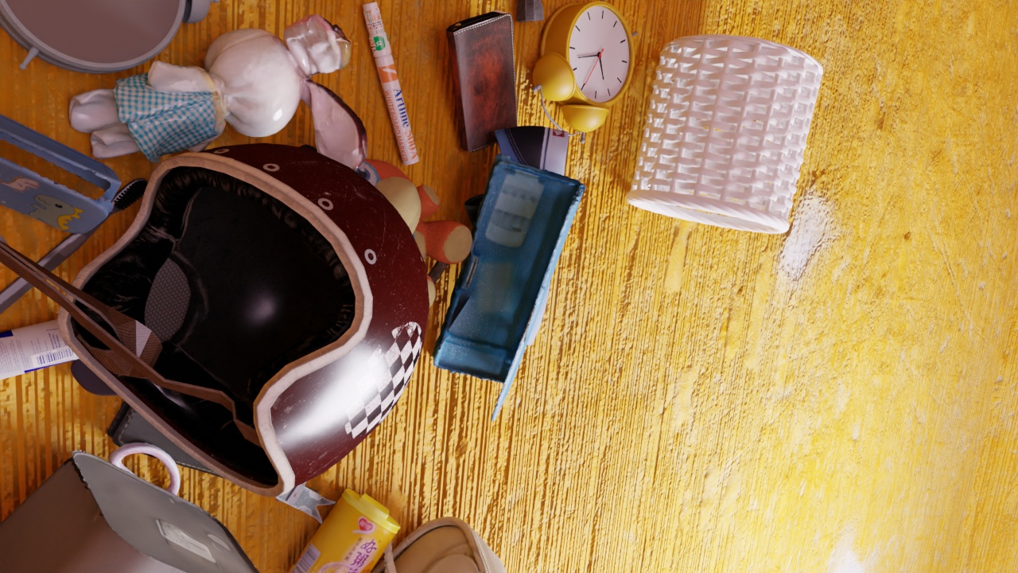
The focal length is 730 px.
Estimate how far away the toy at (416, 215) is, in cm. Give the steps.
Edge pixels: (361, 164), (435, 298)
Real size across the view ≈ 13.6 cm
Apparent size = √((435 − 361)² + (298 − 164)²) = 153 px
Distance = focal length × real size ÷ apparent size = 730 × 13.6 ÷ 153 = 64.9 cm
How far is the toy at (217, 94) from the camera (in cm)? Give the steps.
Edge pixels: (68, 116), (365, 129)
Real size across the view ≈ 22.5 cm
Apparent size = √((365 − 68)² + (129 − 116)²) = 297 px
Distance = focal length × real size ÷ apparent size = 730 × 22.5 ÷ 297 = 55.3 cm
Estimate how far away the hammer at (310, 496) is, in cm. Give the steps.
Edge pixels: (449, 264), (287, 504)
Real size across the view ≈ 27.7 cm
Apparent size = √((449 − 287)² + (504 − 264)²) = 290 px
Distance = focal length × real size ÷ apparent size = 730 × 27.7 ÷ 290 = 69.7 cm
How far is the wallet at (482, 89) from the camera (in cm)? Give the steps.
Edge pixels: (477, 15), (491, 145)
Real size across the view ≈ 12.7 cm
Apparent size = √((491 − 477)² + (145 − 15)²) = 131 px
Distance = focal length × real size ÷ apparent size = 730 × 12.7 ÷ 131 = 70.8 cm
